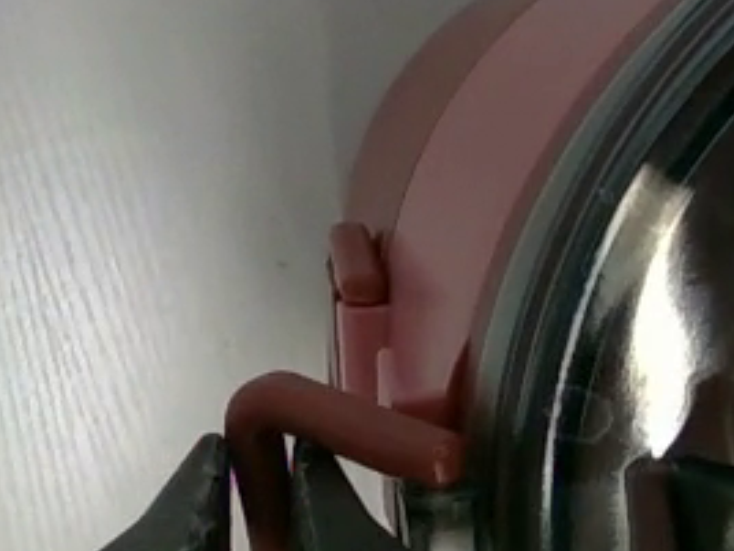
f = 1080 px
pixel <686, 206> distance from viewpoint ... 4.5 inches
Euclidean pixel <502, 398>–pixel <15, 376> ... 8.0 inches
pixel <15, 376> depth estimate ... 11.2 inches
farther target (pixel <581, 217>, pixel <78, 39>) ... pixel <78, 39>
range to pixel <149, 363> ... 11.4 inches
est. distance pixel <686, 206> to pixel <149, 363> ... 7.9 inches
